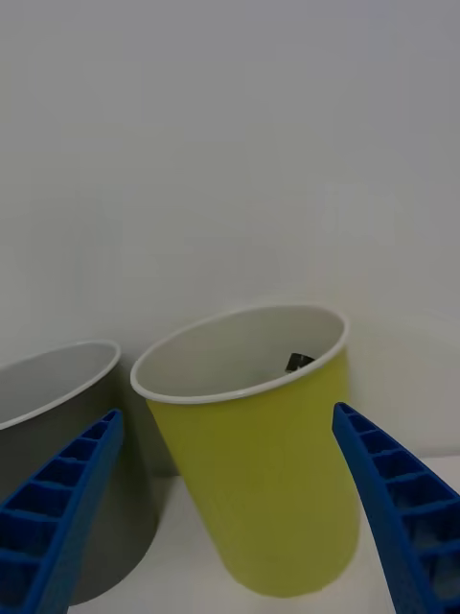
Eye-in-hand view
Which is at less depth: pixel (26, 424) or pixel (183, 350)? -> pixel (26, 424)
Pixel (354, 325) is it farther from camera than pixel (220, 422)? -> Yes.
Pixel (410, 72) nearer to the lens than pixel (386, 279)? -> Yes.
Depth reading at pixel (232, 15) in centimetres? Digits only. -> 35.4
For the log: distance between pixel (386, 279) and pixel (26, 424) in centimetres? Digits only. -> 37.6
